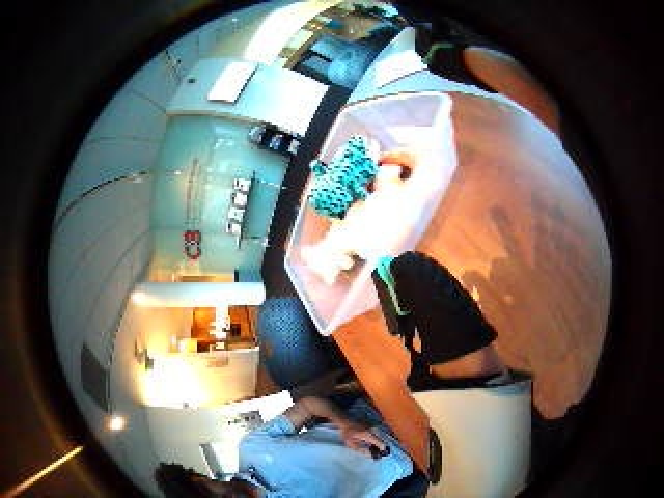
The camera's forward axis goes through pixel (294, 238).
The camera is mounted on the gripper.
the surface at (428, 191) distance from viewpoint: 16cm
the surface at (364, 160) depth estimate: 26cm
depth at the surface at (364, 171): 26cm
